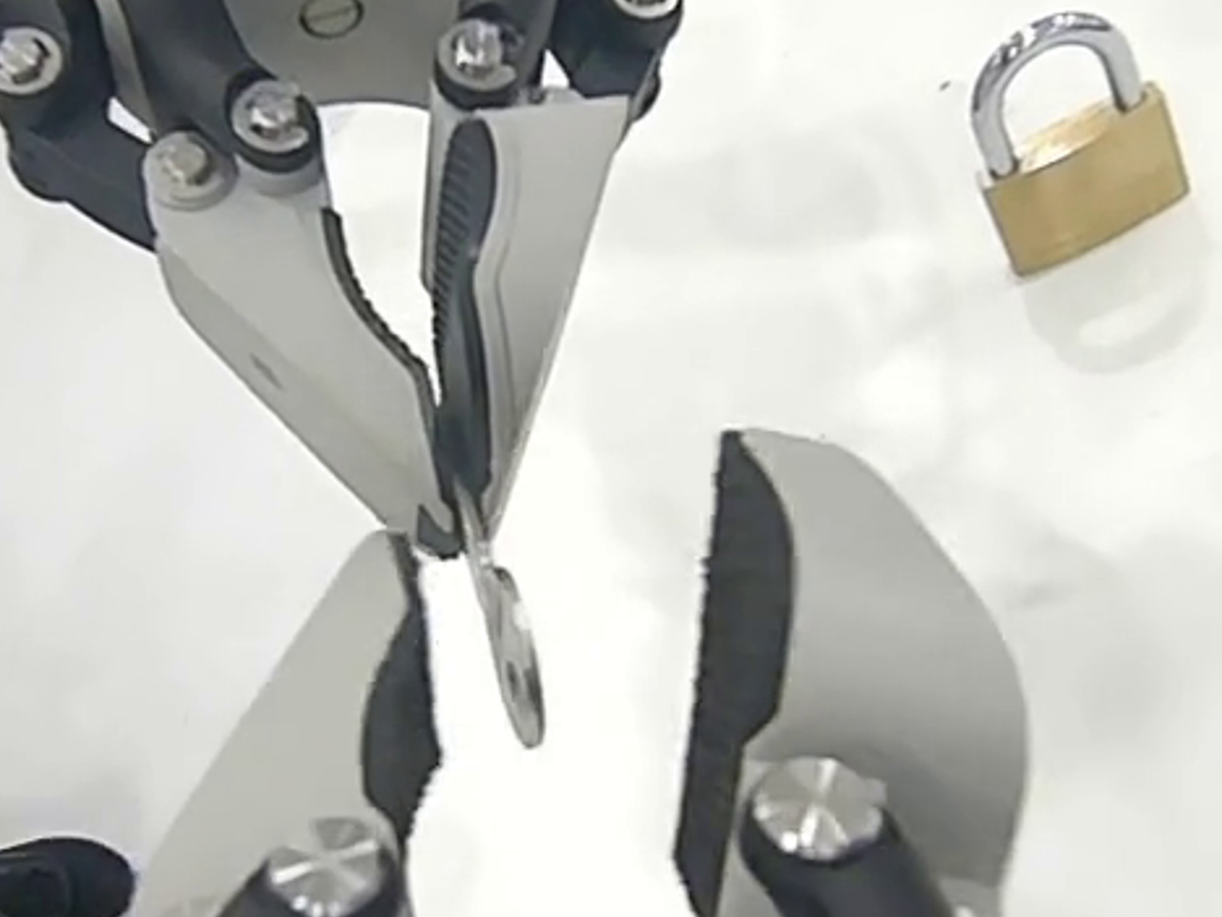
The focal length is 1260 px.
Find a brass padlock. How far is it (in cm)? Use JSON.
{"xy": [1090, 171], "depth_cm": 29.1}
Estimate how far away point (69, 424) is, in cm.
210.4
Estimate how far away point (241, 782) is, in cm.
9.4
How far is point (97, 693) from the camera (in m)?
1.65
